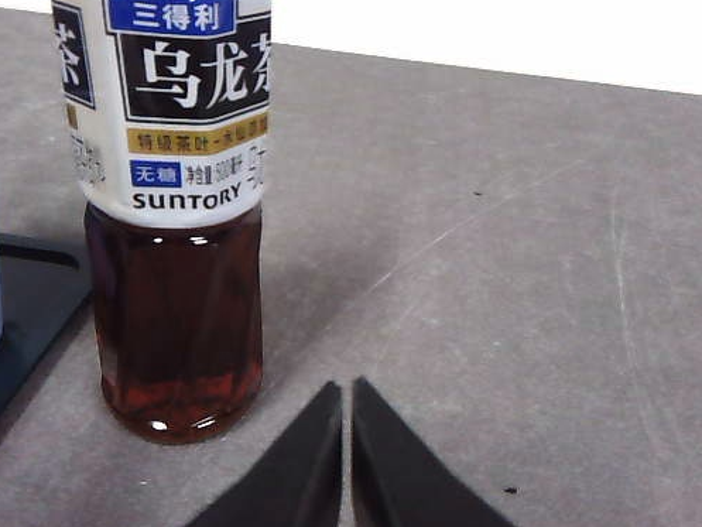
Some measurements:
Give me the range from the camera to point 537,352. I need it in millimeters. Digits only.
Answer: 315
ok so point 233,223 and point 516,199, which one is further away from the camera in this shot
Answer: point 516,199
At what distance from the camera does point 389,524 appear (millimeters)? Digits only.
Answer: 82
